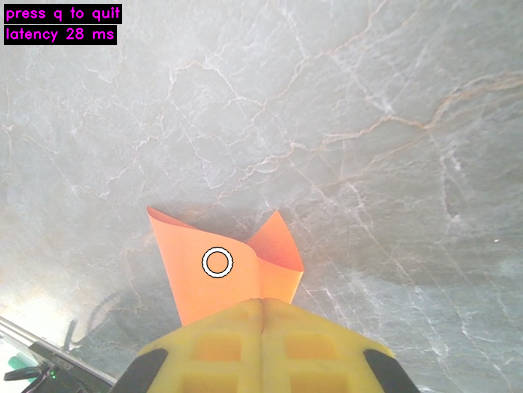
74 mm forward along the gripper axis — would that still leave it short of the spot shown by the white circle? Nope
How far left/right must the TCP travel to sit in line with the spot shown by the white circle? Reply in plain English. 19 mm to the left to line up with the spot shown by the white circle.
